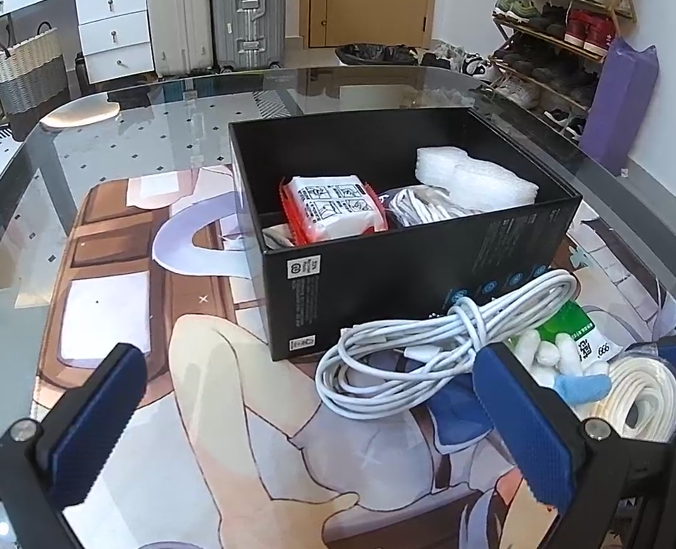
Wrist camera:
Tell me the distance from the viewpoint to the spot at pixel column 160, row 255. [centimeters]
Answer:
Around 22.9 centimeters.
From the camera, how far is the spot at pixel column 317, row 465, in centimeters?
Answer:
Somewhere near 15.2 centimeters.
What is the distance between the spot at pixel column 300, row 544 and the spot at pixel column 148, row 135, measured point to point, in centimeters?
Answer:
It's about 38.1 centimeters.
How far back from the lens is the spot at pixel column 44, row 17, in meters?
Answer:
It's 1.209 meters away.
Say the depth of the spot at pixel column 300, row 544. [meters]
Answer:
Estimated at 0.127 meters.
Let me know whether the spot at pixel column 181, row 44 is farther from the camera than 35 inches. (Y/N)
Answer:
Y
